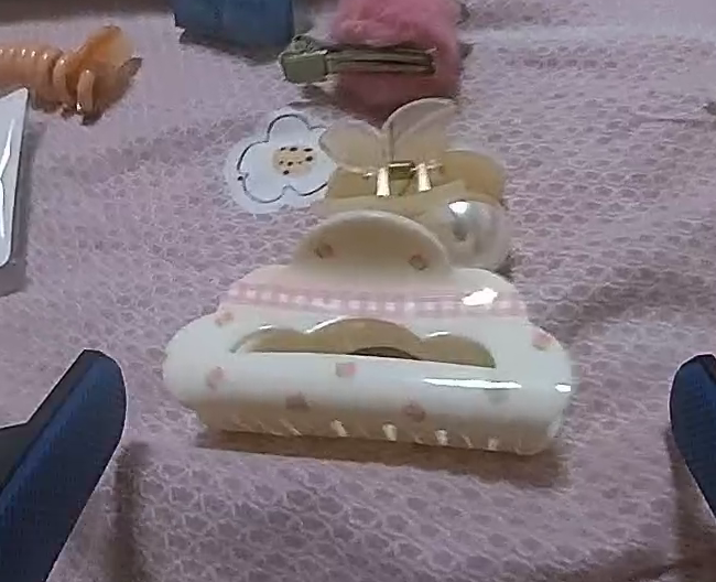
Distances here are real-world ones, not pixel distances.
| distance the point at (416, 82) to the point at (255, 552) | 128mm |
| the point at (255, 552) range from camera | 119mm |
| the point at (179, 453) camera depth | 131mm |
| depth of the point at (375, 99) | 186mm |
| deeper of the point at (167, 547) and the point at (416, 82) | the point at (416, 82) |
| the point at (63, 221) camera depth | 182mm |
